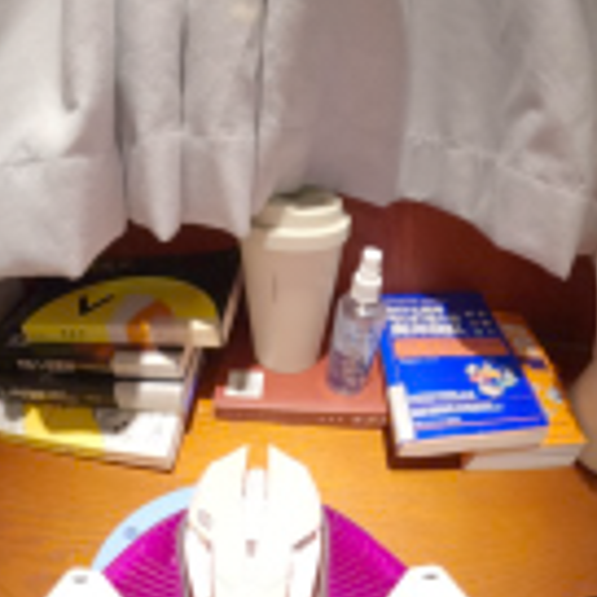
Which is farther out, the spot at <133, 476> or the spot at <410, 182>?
spot at <410, 182>

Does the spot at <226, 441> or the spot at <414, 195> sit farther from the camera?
spot at <414, 195>

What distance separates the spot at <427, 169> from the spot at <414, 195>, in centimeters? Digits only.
3.3

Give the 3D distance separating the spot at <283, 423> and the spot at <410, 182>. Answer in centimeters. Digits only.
26.6

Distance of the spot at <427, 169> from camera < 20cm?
no

